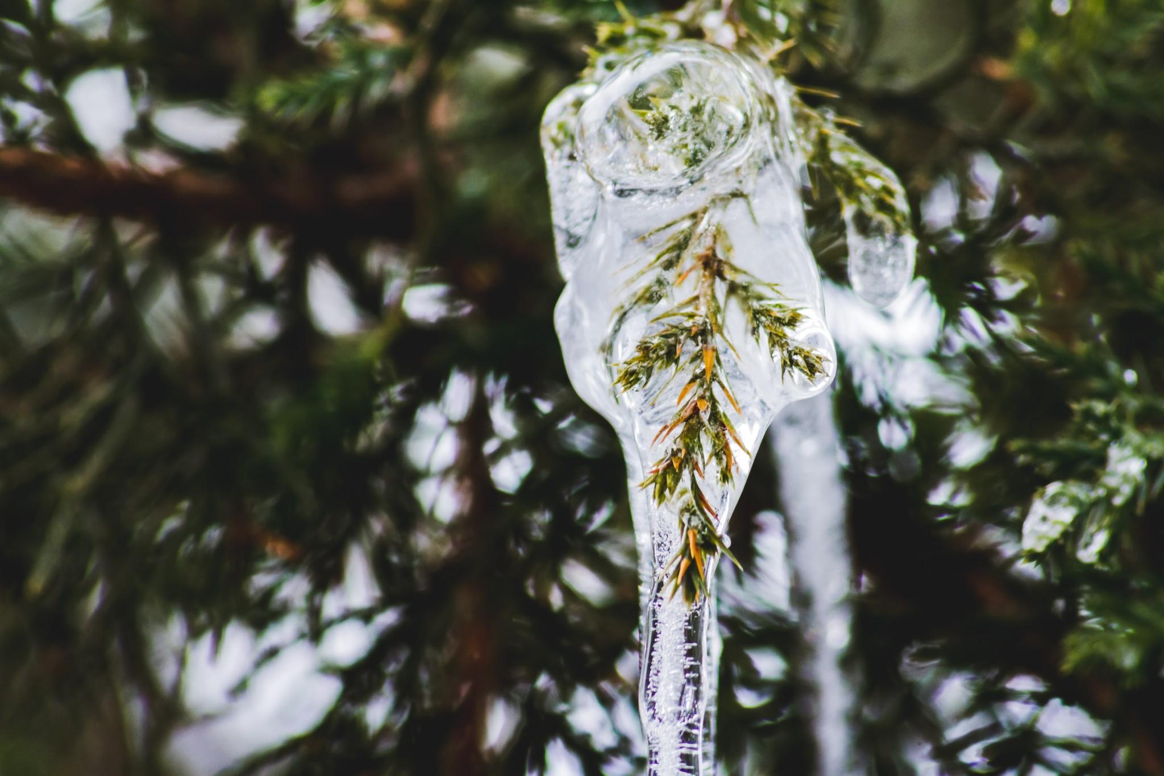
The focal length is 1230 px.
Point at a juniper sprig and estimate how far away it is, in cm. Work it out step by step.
Pixel: (705, 374)
Edges: (690, 602), (715, 200)
Size in the image = √((715 − 690)² + (602 − 200)²) = 403 px
Actual size ≈ 6.3 cm
Depth = focal length × actual size / size in the image = 1230 × 6.3 / 403 = 19.2 cm
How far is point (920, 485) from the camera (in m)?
0.28
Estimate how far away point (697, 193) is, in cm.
20.2
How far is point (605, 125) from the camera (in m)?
0.19
